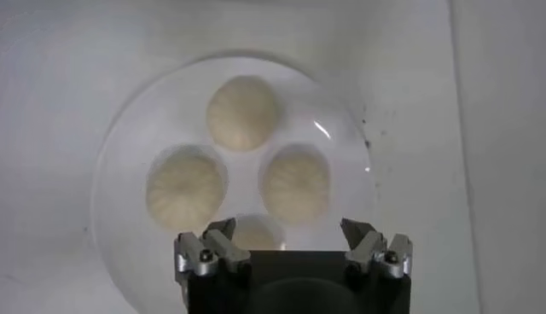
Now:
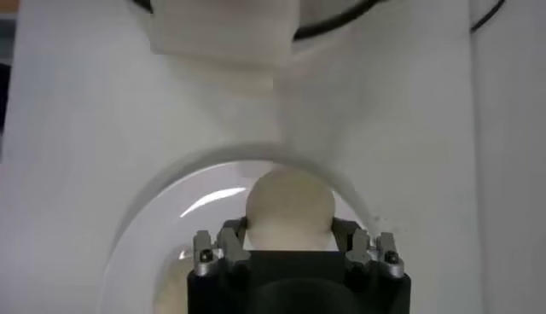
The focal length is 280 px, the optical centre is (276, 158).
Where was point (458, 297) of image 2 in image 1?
[470, 194]
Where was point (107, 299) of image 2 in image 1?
[97, 202]
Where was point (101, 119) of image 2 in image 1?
[76, 18]
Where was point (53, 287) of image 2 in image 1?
[39, 198]
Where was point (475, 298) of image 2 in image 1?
[487, 194]
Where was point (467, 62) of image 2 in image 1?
out of view
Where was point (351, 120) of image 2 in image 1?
[347, 14]
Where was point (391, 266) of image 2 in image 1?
on the gripper
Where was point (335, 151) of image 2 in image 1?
[333, 47]
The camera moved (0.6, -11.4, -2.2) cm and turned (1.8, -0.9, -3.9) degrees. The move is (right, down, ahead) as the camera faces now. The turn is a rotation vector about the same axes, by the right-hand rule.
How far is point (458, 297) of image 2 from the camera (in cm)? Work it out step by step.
Same point in image 1: (470, 194)
Lens distortion: small
Without the rotation = (470, 194) rotated by (-1.8, 0.9, 3.9) degrees = (474, 217)
Shift in y = 217 - 297 = -80 px
Pixels from centre = 217 - 158 = 59 px
Depth = (focal length * move down - pixels from centre * move ahead) / shift = (280 * (-11.4) - 59 * (-2.2)) / (-80) = (-3192 - (-129.8)) / (-80) = -3062.2 / (-80) = 38.3 cm
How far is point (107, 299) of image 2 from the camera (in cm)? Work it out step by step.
Same point in image 1: (97, 202)
Lens distortion: small
Without the rotation = (97, 202) rotated by (-1.8, 0.9, 3.9) degrees = (99, 198)
Shift in y = 198 - 299 = -101 px
Pixels from centre = 198 - 158 = 40 px
Depth = (focal length * move down - pixels from centre * move ahead) / shift = (280 * (-11.4) - 40 * (-2.2)) / (-101) = (-3192 - (-88)) / (-101) = -3104 / (-101) = 30.7 cm
